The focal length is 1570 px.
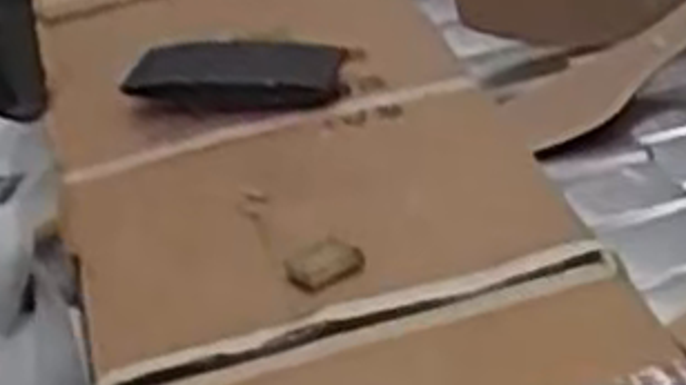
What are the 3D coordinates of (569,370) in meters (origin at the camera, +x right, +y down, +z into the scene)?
(0.097, 0.076, 0.669)

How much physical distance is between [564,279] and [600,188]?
17.9 cm

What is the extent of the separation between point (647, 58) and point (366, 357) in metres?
0.363

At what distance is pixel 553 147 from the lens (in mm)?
931

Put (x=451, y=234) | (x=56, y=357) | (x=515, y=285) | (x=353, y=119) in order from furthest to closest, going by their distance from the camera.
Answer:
(x=56, y=357) → (x=353, y=119) → (x=451, y=234) → (x=515, y=285)

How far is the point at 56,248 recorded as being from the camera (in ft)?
3.395

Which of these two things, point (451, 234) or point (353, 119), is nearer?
point (451, 234)

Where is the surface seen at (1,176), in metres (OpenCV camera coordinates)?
(-0.235, -0.010, 1.114)

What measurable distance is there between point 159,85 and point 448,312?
1.043ft

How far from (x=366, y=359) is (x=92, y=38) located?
44.3cm

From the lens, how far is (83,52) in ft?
3.453

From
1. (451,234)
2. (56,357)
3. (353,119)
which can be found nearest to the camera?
(451,234)

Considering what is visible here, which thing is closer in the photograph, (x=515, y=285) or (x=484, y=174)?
(x=515, y=285)

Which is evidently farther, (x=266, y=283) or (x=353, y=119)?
(x=353, y=119)

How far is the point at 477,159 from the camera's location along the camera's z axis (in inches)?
34.00

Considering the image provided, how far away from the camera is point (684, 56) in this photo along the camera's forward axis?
995 millimetres

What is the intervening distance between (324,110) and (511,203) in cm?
15.2

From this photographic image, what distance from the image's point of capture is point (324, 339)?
0.729m

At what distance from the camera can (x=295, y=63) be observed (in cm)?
96.6

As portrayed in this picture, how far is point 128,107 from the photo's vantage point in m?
0.976

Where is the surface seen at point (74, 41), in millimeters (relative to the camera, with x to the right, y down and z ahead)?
(-176, -100, 1067)

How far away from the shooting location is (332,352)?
725 mm
